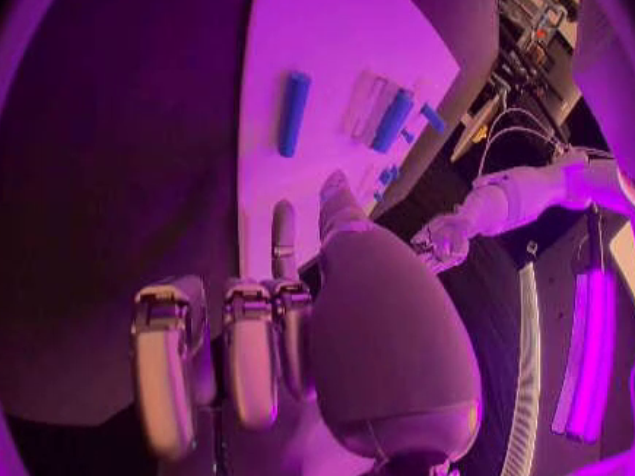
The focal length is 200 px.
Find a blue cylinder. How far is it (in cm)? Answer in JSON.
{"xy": [298, 83], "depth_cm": 9.8}
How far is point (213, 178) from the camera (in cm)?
12.4
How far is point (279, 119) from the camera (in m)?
0.125
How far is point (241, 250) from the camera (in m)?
0.206
